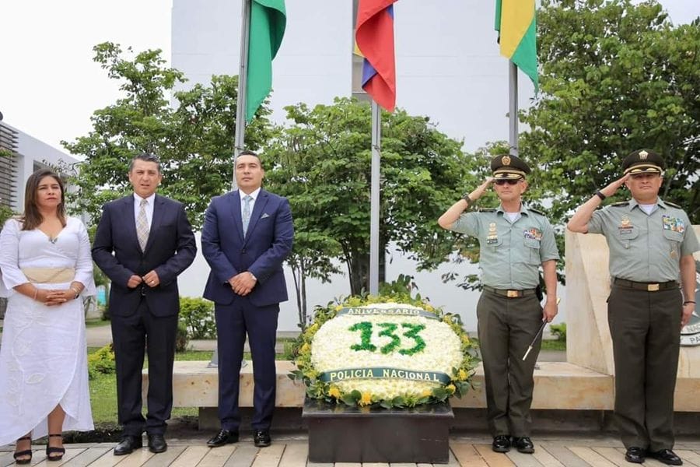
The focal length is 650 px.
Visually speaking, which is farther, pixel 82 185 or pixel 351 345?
pixel 82 185

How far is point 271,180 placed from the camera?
998 centimetres

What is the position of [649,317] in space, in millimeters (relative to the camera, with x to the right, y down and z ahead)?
(1741, 491, 3801)

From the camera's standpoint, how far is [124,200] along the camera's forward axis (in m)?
4.11

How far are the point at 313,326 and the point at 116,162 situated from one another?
762 cm

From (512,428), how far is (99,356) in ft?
23.4

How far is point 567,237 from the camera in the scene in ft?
16.4

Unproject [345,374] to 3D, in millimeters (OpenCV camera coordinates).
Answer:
(-25, 819, 3787)

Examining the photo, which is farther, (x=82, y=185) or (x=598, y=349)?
(x=82, y=185)

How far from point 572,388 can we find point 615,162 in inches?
266

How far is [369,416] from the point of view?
3.66 metres

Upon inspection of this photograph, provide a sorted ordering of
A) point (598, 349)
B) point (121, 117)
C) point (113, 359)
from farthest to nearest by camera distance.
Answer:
point (121, 117)
point (113, 359)
point (598, 349)

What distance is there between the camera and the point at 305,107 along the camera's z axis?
1013cm

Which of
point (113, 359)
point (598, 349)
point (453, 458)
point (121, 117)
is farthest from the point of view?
point (121, 117)

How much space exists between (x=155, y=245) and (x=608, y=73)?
825 cm

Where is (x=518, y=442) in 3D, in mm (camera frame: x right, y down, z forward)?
(1027, 1274, 3982)

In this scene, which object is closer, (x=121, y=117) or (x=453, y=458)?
(x=453, y=458)

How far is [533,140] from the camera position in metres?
10.9

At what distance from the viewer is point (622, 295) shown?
3875 millimetres

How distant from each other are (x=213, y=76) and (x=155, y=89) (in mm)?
1154

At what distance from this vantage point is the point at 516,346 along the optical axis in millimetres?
3984

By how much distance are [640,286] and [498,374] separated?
98 centimetres

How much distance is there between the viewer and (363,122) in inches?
380
